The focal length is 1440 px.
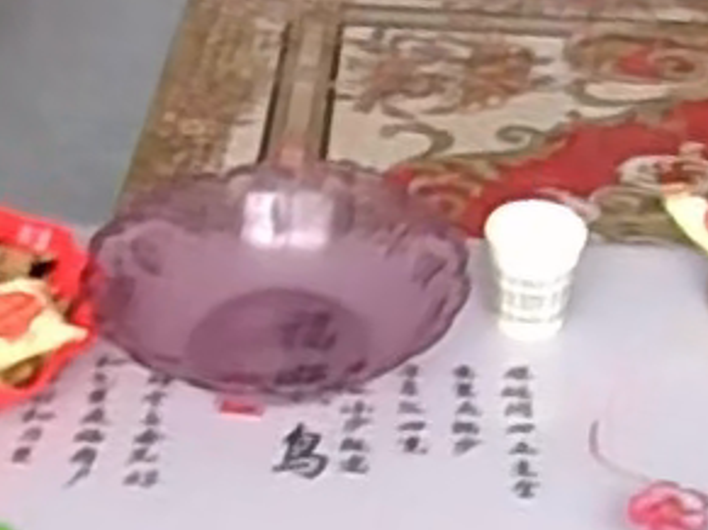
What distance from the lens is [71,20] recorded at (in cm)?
232.3

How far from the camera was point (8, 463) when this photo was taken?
923 mm

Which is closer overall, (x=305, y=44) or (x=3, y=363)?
(x=3, y=363)

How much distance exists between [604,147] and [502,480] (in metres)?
1.23

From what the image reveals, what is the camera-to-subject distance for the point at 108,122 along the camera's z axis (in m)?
2.10

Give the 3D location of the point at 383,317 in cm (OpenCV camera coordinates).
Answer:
(2.1, 3.7, 103.7)

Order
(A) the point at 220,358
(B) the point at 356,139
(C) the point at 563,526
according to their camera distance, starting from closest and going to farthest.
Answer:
1. (C) the point at 563,526
2. (A) the point at 220,358
3. (B) the point at 356,139

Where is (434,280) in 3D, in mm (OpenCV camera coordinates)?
(56, 11, 1010)

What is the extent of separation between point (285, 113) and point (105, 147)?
0.839ft

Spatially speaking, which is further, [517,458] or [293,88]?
[293,88]

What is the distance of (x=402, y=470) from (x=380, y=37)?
4.771 ft

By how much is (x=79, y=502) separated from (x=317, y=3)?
1.63 m

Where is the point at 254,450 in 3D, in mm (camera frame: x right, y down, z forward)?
(-63, 119, 935)

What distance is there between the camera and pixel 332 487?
918 mm

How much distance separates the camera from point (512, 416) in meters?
0.96

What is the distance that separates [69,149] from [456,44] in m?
0.64

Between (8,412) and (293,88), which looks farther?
(293,88)

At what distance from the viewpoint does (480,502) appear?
2.975ft

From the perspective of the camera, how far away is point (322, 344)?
1.02m

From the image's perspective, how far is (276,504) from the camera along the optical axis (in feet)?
2.97

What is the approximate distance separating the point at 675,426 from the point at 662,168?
1101 millimetres

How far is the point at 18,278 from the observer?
1.02 meters

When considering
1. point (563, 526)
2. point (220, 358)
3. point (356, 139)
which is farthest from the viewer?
point (356, 139)
